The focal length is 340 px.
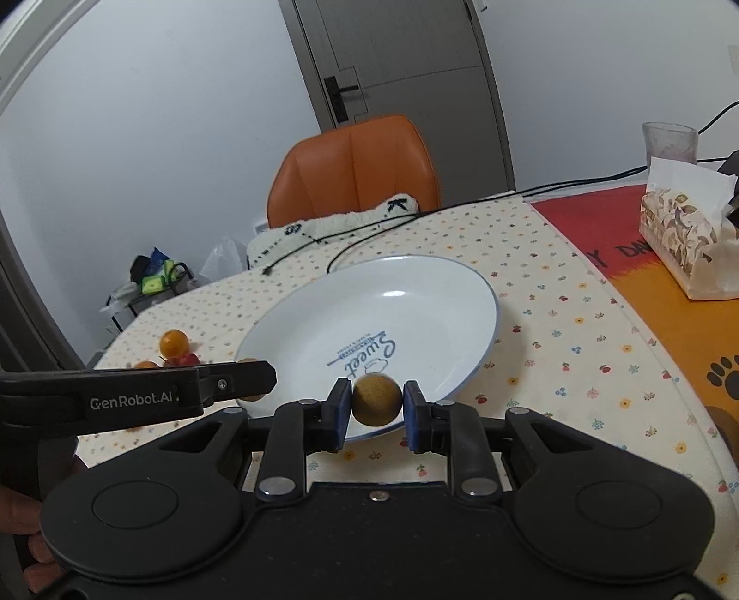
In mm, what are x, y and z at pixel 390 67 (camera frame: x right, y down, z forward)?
(47, -1097, 1316)

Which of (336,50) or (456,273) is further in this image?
(336,50)

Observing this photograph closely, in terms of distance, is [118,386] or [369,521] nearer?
[369,521]

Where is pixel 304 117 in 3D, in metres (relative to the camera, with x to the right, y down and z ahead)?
(-0.358, -0.892, 1.437)

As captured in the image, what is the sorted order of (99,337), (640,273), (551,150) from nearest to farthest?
(640,273)
(551,150)
(99,337)

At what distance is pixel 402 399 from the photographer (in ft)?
0.42

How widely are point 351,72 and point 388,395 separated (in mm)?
1633

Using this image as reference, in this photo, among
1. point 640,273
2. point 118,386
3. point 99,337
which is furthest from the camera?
point 99,337

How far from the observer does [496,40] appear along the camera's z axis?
1126mm

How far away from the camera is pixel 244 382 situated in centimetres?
13.6

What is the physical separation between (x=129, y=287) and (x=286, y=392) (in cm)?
197.0

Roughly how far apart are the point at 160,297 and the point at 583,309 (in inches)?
77.96

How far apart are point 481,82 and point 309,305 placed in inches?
62.48

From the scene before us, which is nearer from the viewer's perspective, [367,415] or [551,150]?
[367,415]

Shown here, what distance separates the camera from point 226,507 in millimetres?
47

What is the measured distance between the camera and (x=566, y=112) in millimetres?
904

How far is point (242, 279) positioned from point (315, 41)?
4.497ft

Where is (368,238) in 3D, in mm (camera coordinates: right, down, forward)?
(-16, -96, 493)

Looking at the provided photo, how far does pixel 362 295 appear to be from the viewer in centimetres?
32.6

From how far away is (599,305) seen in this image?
0.24m

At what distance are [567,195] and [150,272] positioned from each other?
196.6 centimetres

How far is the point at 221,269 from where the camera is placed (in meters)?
1.54

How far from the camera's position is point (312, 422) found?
9.6 centimetres
